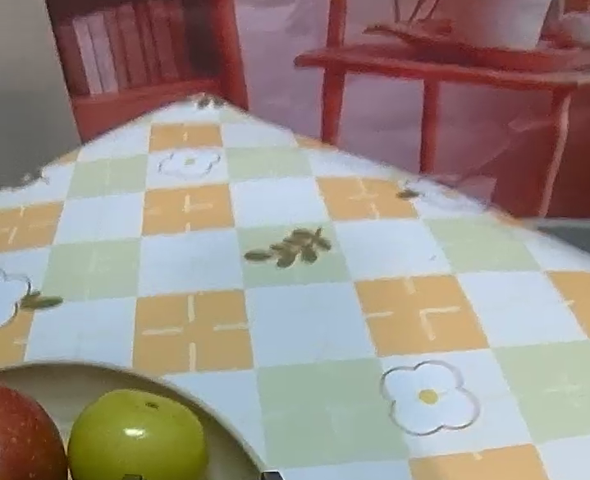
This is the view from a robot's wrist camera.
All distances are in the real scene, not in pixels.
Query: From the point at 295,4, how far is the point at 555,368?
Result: 53.3 centimetres.
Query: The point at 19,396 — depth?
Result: 17.8 centimetres.
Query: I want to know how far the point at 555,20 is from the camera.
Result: 69.5 centimetres.
